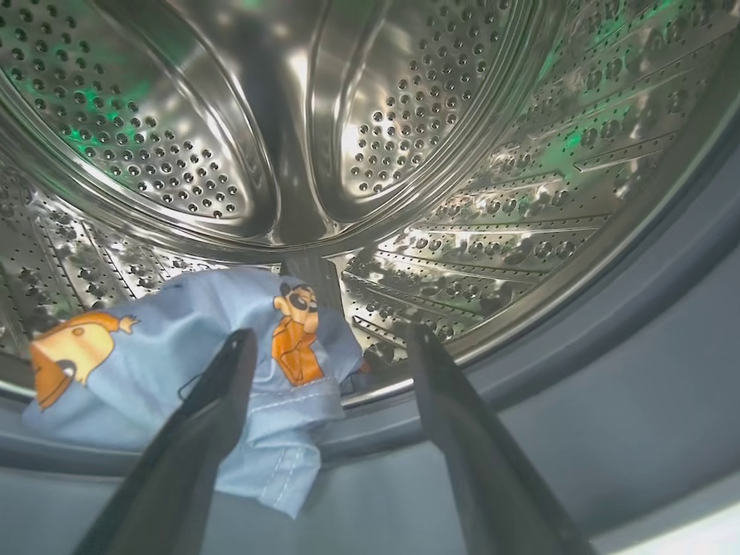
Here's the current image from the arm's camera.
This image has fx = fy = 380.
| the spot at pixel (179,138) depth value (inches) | 14.0 |
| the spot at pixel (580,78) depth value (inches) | 11.9 |
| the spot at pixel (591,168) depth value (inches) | 11.1 |
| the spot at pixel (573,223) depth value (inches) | 11.2 |
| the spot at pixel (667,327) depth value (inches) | 4.9 |
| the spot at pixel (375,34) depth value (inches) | 13.0 |
